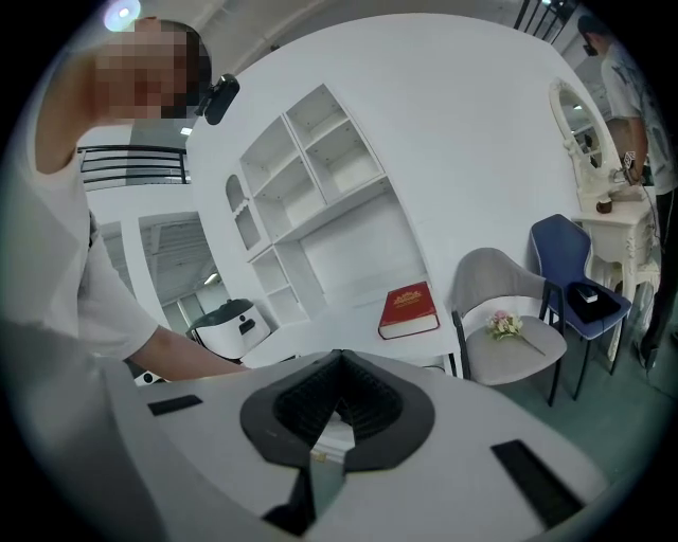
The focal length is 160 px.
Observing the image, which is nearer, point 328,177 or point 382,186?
point 382,186

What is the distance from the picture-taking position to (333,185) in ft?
2.70

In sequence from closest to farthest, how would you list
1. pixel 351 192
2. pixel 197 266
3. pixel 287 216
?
pixel 351 192
pixel 287 216
pixel 197 266

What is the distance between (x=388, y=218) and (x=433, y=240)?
275 millimetres

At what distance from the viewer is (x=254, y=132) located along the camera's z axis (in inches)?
38.50

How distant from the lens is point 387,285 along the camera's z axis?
3.084 ft

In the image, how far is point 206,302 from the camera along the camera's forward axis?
200.81 inches

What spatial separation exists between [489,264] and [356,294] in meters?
0.80

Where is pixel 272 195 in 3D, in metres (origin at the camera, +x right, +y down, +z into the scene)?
(-0.443, -0.491, 0.934)

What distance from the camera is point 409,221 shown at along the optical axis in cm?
59.1

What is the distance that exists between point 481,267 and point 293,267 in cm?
105.9

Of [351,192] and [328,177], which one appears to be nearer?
[351,192]

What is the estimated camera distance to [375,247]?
2.985ft

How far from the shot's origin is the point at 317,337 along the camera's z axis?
692 millimetres

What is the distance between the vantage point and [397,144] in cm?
70.1

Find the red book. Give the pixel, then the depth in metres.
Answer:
[408,309], 0.473 metres

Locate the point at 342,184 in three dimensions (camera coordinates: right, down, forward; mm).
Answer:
(9, -510, 877)

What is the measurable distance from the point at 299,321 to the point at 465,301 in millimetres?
992
